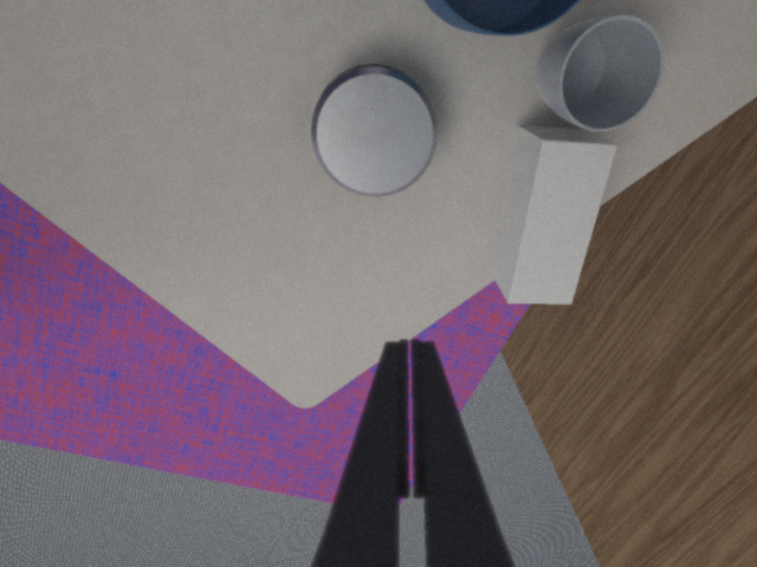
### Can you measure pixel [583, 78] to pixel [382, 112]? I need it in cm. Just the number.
15.1

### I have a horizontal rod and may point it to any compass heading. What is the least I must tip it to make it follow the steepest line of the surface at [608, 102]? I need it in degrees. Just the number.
83

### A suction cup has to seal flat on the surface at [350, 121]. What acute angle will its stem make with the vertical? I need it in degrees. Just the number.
0

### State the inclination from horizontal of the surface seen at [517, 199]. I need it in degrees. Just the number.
90

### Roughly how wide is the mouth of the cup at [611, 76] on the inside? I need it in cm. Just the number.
6.0

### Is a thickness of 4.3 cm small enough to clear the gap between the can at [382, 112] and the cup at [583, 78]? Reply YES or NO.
YES

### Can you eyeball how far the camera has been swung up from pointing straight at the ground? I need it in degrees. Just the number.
29

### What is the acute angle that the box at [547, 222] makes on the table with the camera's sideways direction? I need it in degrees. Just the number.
87

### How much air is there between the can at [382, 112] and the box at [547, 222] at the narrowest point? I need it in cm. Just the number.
6.5

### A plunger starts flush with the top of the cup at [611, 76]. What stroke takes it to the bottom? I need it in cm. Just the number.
5.8

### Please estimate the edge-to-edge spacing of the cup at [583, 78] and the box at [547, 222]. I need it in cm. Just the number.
0.8

